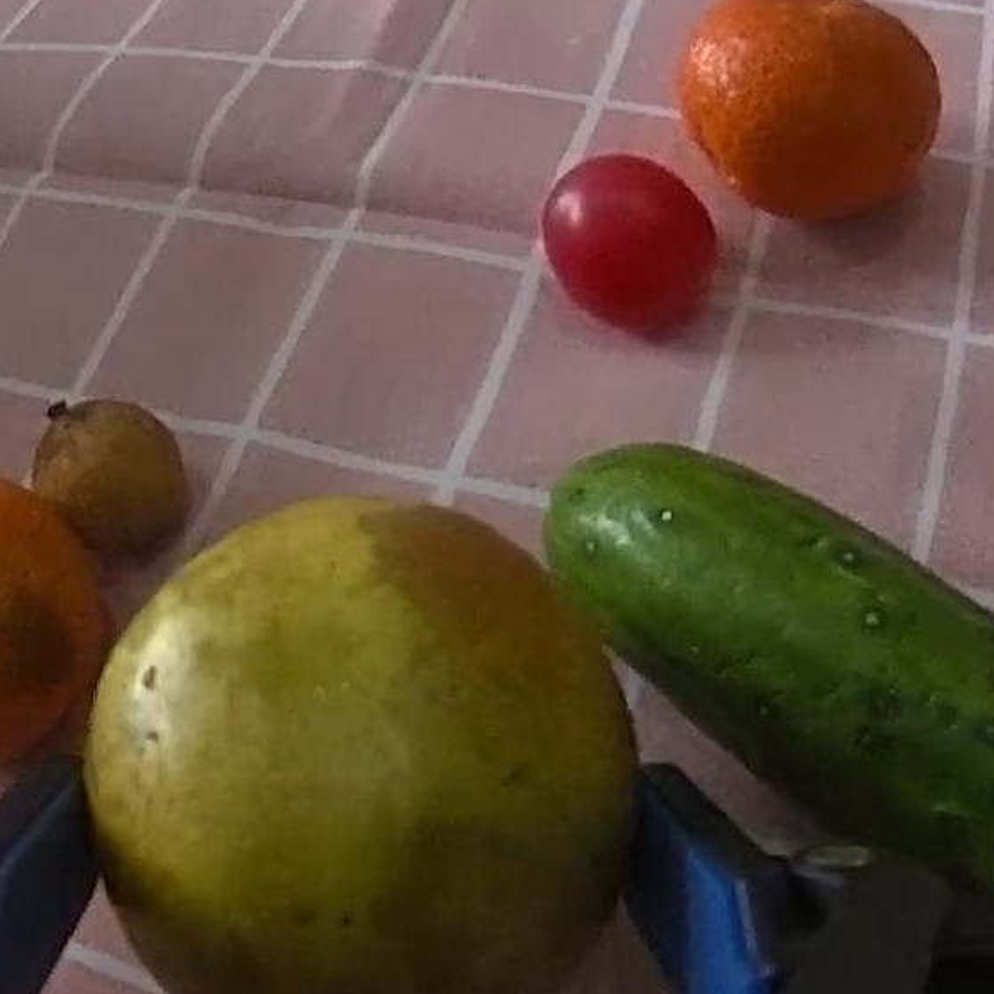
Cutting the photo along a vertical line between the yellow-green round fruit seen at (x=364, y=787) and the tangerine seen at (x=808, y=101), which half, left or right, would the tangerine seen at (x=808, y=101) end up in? Right
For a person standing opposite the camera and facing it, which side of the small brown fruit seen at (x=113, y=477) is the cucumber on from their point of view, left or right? Left
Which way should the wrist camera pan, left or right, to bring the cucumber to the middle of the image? Right
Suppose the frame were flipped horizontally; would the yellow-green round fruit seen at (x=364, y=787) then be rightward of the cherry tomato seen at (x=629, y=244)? Yes
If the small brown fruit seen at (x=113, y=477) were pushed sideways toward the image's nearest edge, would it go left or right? Left
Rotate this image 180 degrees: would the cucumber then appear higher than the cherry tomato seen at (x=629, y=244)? Yes
